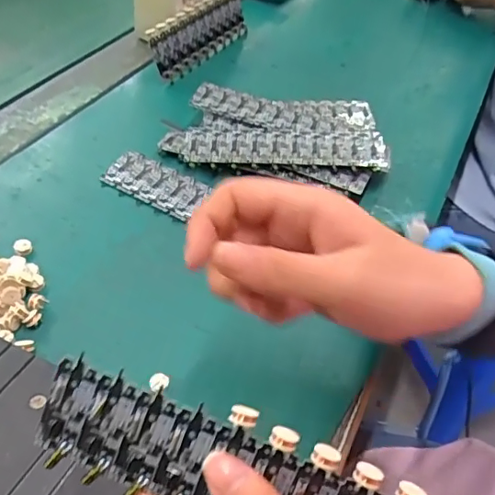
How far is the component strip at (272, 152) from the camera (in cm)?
41.1
